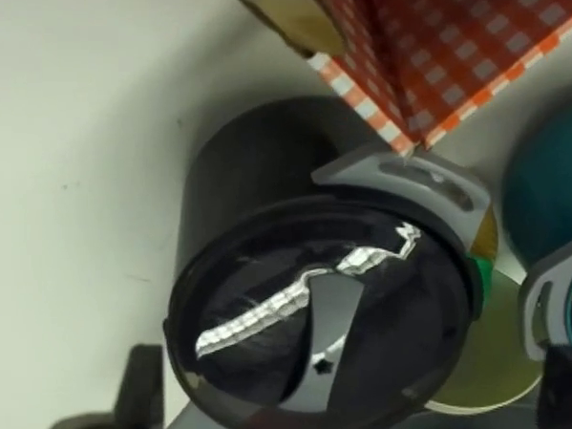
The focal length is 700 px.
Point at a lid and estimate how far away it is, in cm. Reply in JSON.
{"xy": [322, 308], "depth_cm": 23.9}
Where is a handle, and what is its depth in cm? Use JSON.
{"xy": [551, 274], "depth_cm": 26.2}
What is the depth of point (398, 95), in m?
0.216
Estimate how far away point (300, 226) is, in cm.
22.7
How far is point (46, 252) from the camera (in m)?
0.343
